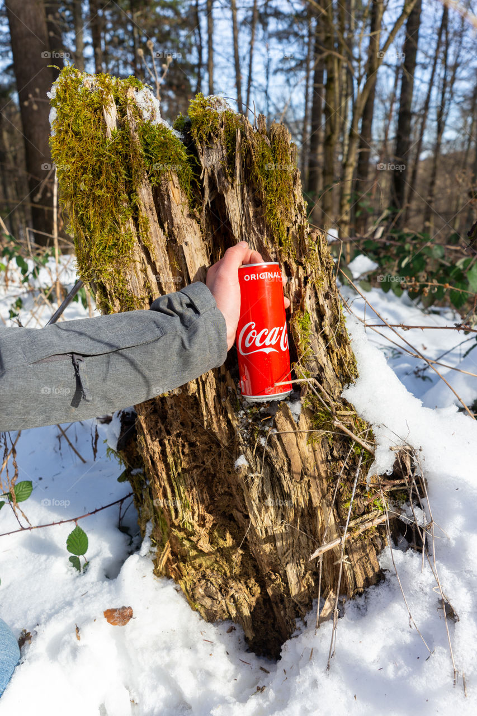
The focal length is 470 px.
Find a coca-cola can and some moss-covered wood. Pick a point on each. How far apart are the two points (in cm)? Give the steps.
Coca-cola can: pixel (263, 334), depth ~ 49.0 cm
Moss-covered wood: pixel (206, 420), depth ~ 56.3 cm
Offset across the image ~ 11.7 cm
Depth offset = 56.3 - 49.0 = 7.3 cm
Straight-line distance = sqrt(offset across the image**2 + depth offset**2) = sqrt(11.7**2 + 7.3**2) = 13.8 cm
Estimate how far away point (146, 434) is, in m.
0.581
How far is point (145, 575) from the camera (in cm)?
62.0
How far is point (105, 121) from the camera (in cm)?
48.8
